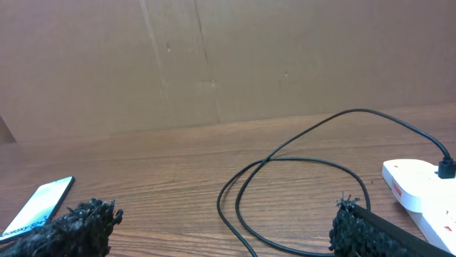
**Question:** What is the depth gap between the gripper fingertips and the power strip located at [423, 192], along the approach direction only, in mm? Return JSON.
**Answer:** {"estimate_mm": 133}

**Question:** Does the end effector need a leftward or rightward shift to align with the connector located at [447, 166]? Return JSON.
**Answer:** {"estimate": "right"}

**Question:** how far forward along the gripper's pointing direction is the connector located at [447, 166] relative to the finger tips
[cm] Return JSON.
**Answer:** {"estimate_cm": 14.0}

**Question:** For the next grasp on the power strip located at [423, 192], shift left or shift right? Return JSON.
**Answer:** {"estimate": "right"}

